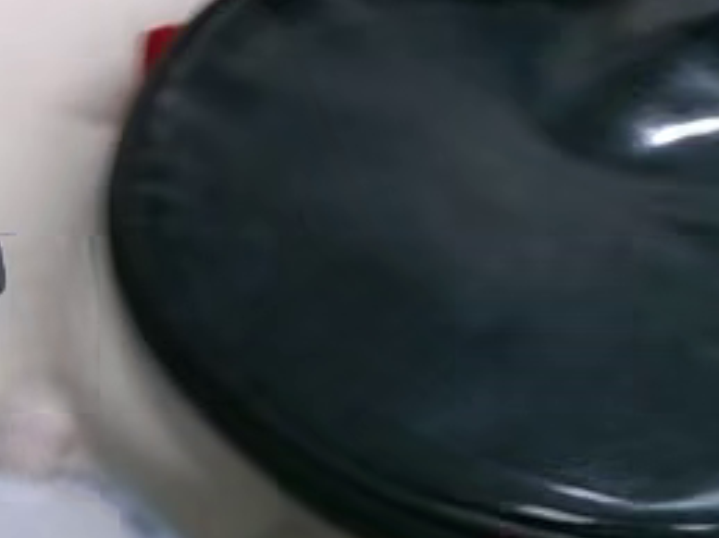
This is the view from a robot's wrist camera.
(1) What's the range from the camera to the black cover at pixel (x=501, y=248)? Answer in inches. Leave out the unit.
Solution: 9.5
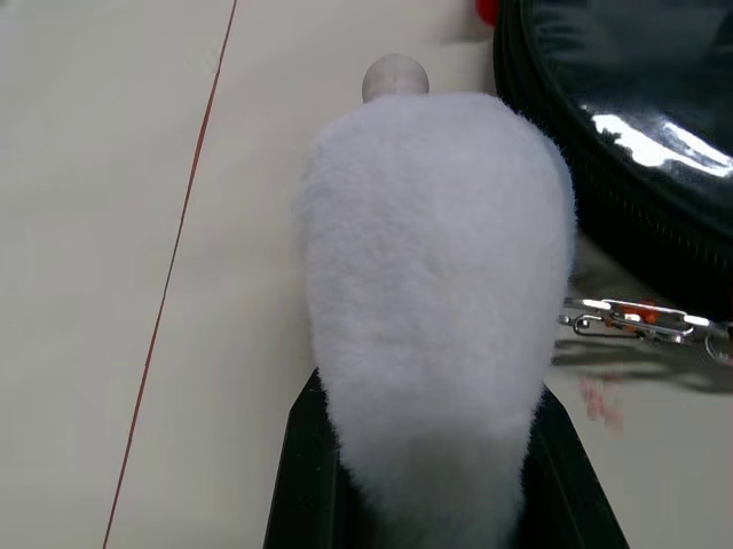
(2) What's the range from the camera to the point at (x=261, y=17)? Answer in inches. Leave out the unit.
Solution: 7.7
